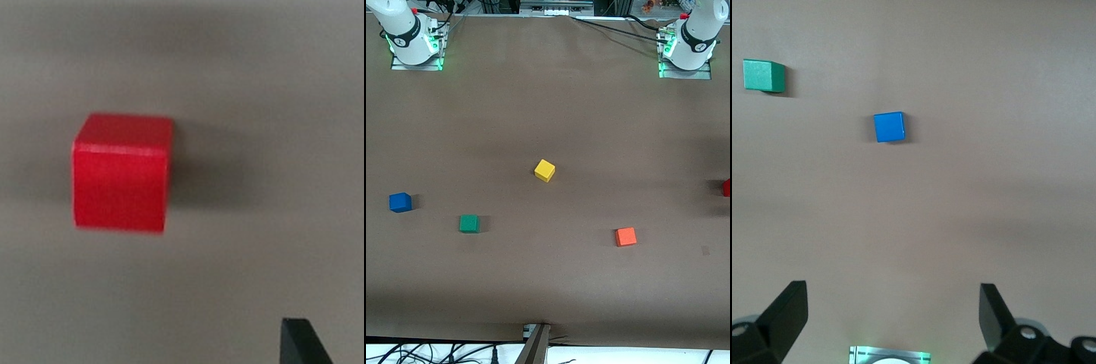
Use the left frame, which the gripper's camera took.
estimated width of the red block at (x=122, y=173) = 4.9 centimeters
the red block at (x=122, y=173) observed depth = 26.8 centimeters
